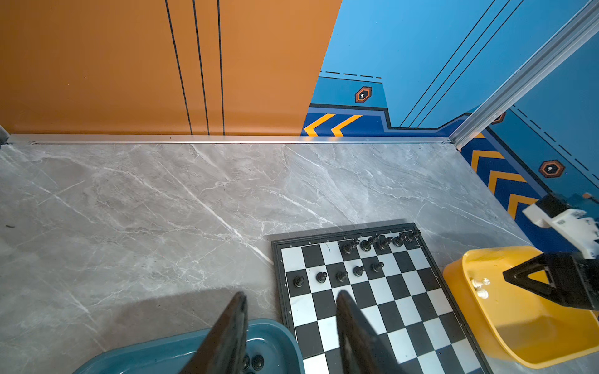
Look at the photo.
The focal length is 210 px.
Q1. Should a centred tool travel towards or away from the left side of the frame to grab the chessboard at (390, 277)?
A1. away from

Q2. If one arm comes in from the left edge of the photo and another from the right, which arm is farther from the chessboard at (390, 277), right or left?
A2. left

